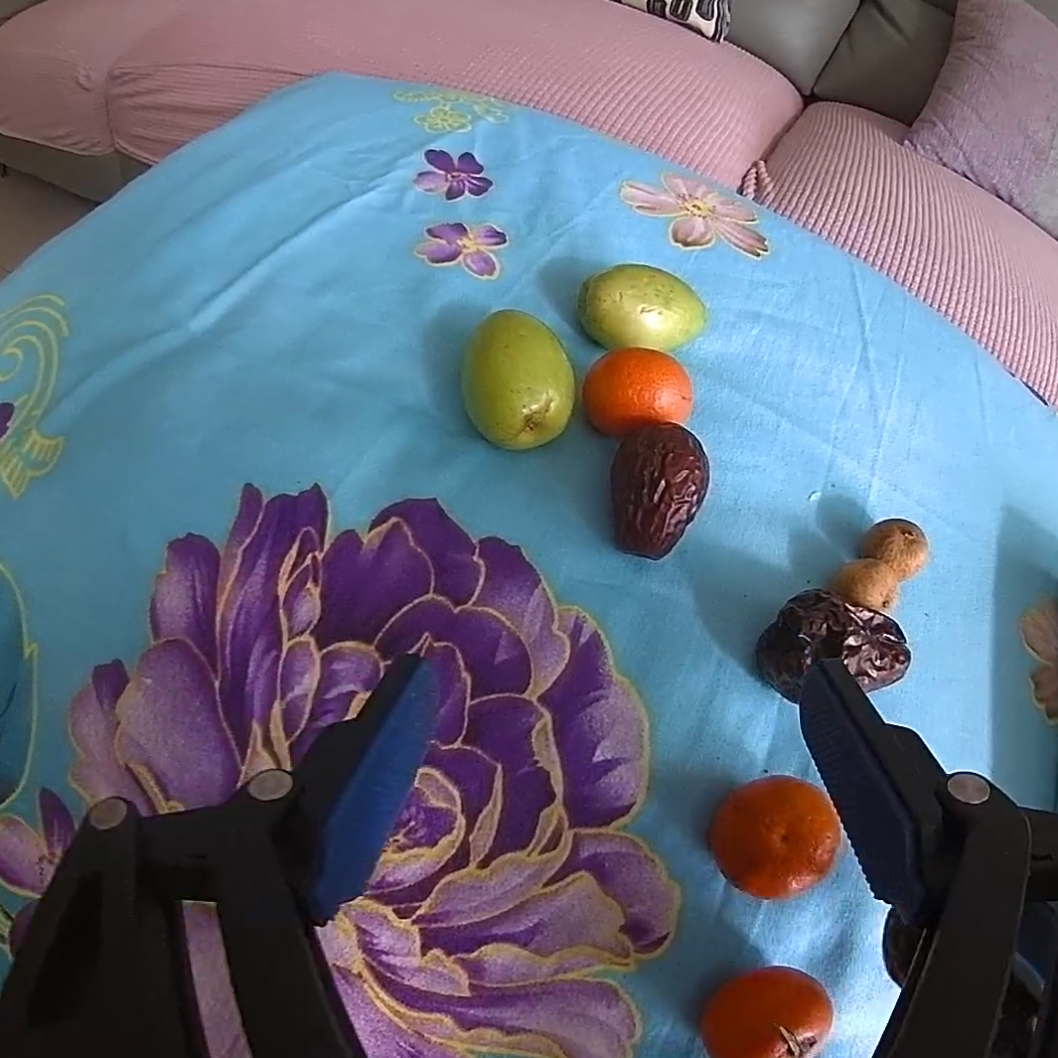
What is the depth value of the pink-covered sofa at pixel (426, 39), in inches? 16.2 in
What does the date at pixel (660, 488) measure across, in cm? 3.1 cm
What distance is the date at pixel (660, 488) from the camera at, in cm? 18.7 cm
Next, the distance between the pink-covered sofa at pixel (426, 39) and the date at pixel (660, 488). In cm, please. 50.0 cm
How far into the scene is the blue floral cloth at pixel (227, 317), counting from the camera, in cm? 19.6 cm
